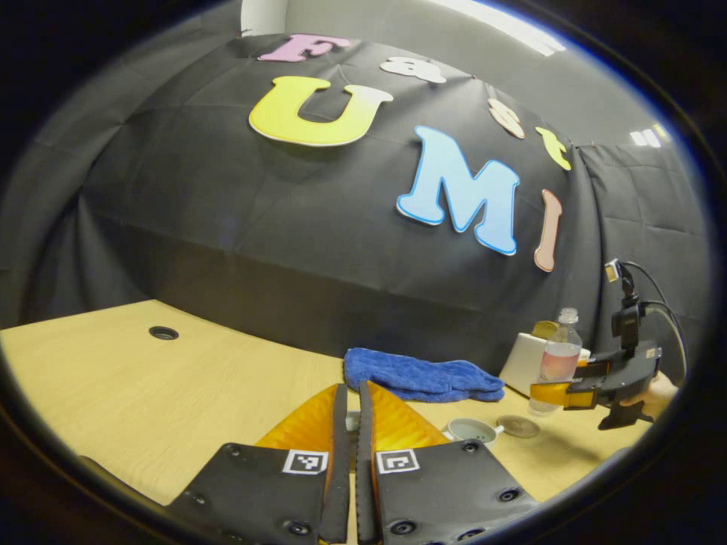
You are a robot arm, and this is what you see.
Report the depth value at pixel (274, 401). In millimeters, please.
Approximately 257 millimeters.
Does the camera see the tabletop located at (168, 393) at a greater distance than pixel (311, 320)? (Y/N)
N
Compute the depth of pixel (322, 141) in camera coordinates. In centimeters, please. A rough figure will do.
The camera is 47 centimeters from pixel (322, 141).
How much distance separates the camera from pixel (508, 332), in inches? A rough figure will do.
I'd say 24 inches.
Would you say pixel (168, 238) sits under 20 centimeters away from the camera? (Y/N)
N
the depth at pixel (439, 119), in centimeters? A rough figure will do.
Approximately 58 centimeters.
